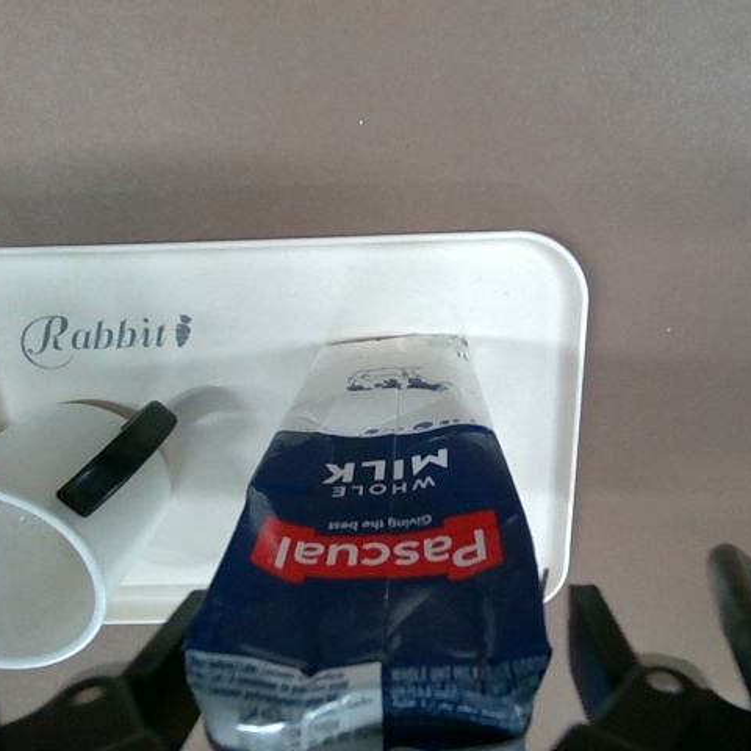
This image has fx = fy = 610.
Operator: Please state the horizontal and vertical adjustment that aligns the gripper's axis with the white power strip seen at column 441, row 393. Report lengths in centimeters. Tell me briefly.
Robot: I can't answer that: there isn't a white power strip in the photo.
